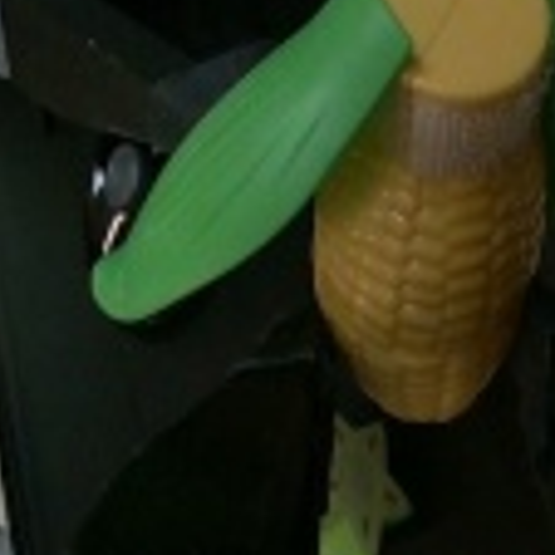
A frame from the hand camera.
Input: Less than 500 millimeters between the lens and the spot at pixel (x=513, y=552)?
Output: yes
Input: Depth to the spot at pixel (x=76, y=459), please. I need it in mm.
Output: 451
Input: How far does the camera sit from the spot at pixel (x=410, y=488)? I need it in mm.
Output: 304
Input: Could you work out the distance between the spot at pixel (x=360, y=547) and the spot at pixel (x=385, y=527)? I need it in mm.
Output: 20
